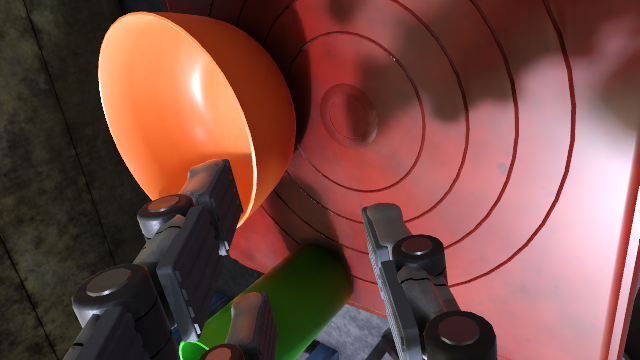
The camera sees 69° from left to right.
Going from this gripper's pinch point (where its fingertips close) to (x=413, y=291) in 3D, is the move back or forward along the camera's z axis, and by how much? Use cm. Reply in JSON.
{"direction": "back", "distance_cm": 3.5}

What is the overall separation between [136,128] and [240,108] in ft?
0.366

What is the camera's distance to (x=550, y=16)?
0.163 meters

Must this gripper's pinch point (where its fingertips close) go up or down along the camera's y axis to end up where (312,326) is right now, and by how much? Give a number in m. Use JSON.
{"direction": "down", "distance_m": 0.049}

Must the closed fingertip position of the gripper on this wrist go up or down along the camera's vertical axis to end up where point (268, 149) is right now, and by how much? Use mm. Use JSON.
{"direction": "up", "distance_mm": 44}

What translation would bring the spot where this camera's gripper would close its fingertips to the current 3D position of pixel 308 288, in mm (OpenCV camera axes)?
(-3, 29, 107)

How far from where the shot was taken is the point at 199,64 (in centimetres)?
27.7

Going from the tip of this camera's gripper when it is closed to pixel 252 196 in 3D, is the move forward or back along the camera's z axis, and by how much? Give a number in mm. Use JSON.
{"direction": "forward", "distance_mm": 64}

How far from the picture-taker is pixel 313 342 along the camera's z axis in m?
0.994

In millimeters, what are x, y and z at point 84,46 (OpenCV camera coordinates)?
(-434, -246, 867)

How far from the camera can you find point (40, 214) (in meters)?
0.865

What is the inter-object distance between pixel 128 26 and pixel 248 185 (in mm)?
105

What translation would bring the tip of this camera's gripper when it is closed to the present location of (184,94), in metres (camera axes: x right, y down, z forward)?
(-0.080, -0.082, 0.137)

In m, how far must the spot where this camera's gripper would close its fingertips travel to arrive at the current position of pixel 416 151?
0.094

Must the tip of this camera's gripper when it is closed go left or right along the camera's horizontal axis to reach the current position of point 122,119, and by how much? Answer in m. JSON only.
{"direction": "left", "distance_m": 0.111}

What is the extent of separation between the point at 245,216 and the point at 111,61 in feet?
0.369

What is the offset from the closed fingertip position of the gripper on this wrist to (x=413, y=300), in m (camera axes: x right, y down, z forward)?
(0.026, 0.000, -0.035)

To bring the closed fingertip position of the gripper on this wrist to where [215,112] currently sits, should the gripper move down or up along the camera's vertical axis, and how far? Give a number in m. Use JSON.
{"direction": "up", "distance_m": 0.072}

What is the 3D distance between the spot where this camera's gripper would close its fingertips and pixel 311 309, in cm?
11.0

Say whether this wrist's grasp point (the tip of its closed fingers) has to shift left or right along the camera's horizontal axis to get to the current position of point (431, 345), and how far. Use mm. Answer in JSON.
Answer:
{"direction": "right", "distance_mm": 26}
